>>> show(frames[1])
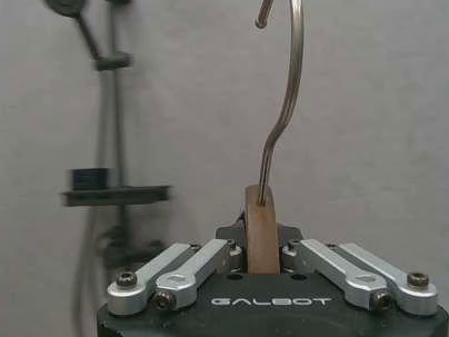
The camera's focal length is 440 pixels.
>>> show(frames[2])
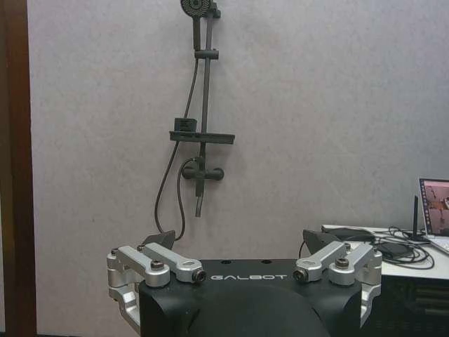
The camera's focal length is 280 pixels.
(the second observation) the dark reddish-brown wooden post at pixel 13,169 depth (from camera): 0.48 metres
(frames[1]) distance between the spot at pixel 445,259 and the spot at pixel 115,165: 0.88 metres
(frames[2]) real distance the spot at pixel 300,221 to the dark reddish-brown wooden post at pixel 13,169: 1.13 metres
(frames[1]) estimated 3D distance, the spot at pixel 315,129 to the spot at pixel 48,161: 0.82 metres
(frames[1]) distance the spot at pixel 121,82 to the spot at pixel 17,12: 0.46 metres
